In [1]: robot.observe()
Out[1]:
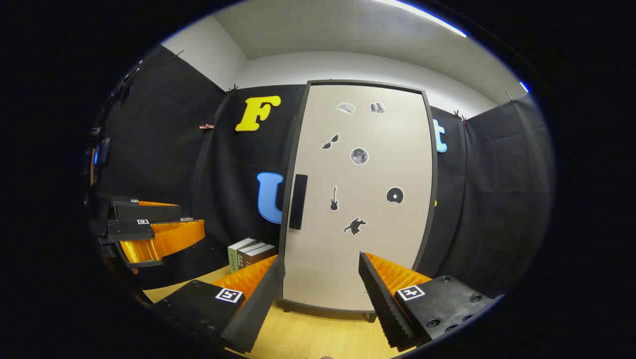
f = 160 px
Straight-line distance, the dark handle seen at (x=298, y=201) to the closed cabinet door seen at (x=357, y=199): 15 centimetres.
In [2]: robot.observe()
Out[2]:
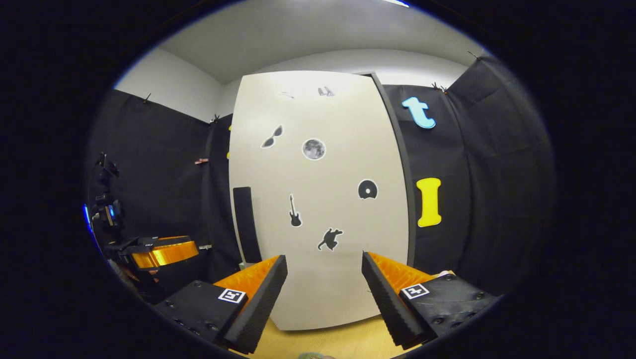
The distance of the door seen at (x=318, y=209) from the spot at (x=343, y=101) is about 27 centimetres.
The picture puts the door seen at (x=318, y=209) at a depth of 28 centimetres.
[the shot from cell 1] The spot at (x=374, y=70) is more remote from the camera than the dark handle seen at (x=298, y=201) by 63 centimetres.
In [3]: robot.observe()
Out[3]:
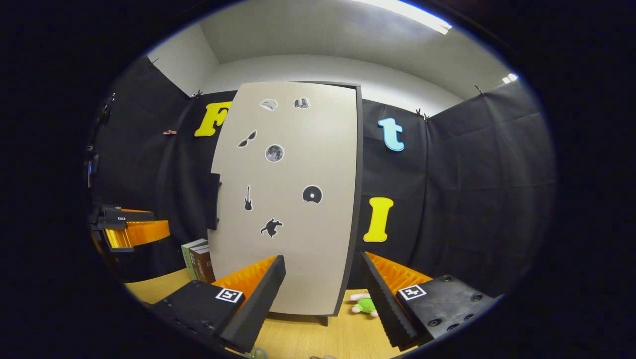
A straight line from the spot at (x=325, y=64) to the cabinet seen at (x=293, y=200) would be 136 centimetres long.
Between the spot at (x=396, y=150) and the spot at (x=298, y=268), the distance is 88 centimetres.
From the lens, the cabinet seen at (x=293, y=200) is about 31 centimetres away.
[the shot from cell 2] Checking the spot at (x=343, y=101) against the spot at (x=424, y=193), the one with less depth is the spot at (x=343, y=101).
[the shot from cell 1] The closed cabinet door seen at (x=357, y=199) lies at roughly 37 centimetres from the camera.
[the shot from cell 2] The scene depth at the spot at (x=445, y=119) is 68 centimetres.
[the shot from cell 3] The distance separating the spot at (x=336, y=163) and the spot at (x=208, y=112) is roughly 96 centimetres.
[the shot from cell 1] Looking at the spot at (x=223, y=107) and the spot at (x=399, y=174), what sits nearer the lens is the spot at (x=399, y=174).
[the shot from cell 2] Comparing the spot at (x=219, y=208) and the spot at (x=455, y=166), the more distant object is the spot at (x=219, y=208).
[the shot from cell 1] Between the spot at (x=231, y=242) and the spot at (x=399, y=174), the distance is 104 centimetres.
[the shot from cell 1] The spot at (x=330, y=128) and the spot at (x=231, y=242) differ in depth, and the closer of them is the spot at (x=330, y=128).
